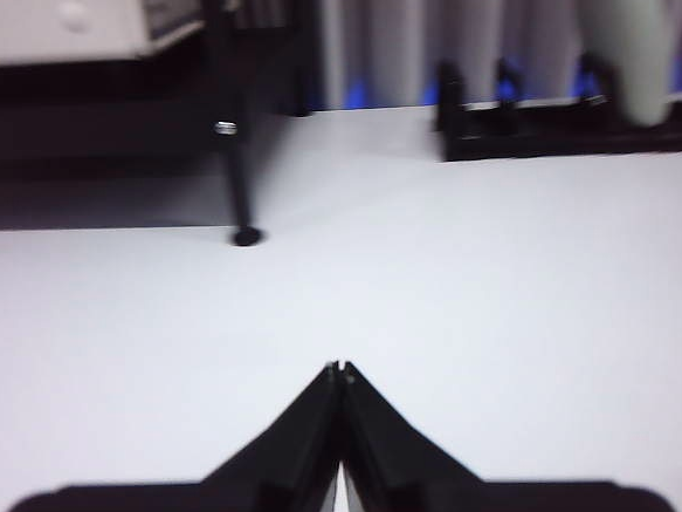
Q: I need to point straight at the black rack at (194, 99). How much left/right, how much up/down, in mm? Answer in a sentence.
A: Move 100 mm left and 55 mm up to align with the black rack at (194, 99).
Q: would 370 mm of forward travel leave the gripper short of the black rack at (194, 99)
Reply YES or NO.
A: NO
